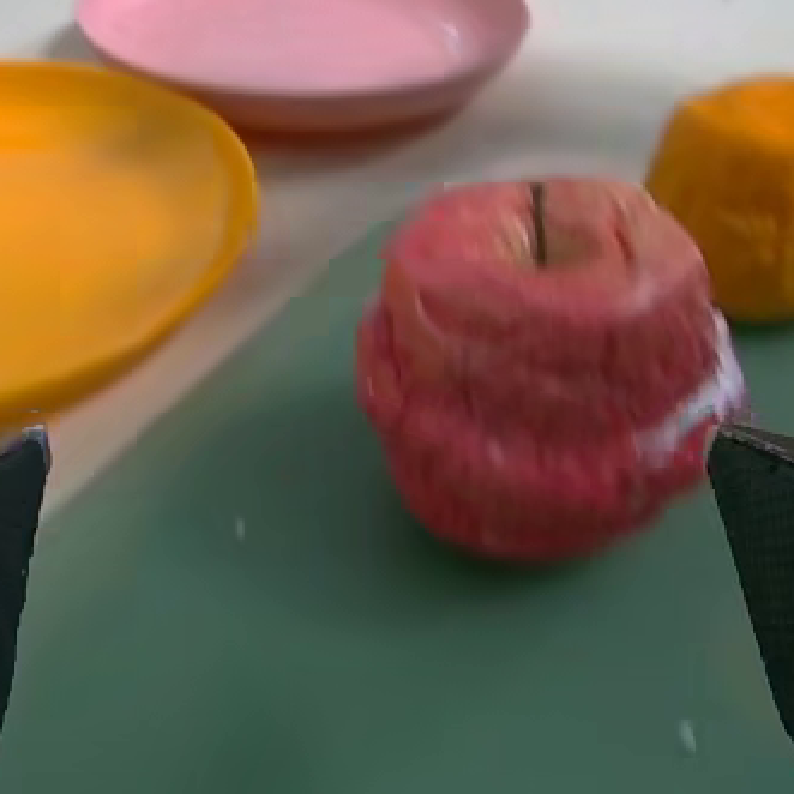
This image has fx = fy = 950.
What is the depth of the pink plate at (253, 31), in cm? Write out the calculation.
True size ≈ 18.3 cm
Opposite edges: (82, 31), (526, 31)
Apparent size = 526 - 82 = 444 px
Depth = focal length × true size / apparent size = 950 × 18.3 / 444 = 39.2 cm
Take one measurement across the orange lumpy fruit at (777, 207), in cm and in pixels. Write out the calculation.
True size ≈ 6.7 cm
Opposite edges: (777, 77), (777, 320)
Apparent size = 320 - 77 = 243 px
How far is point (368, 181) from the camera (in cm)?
33.3
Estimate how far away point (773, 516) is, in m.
0.088
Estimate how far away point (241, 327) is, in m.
0.268
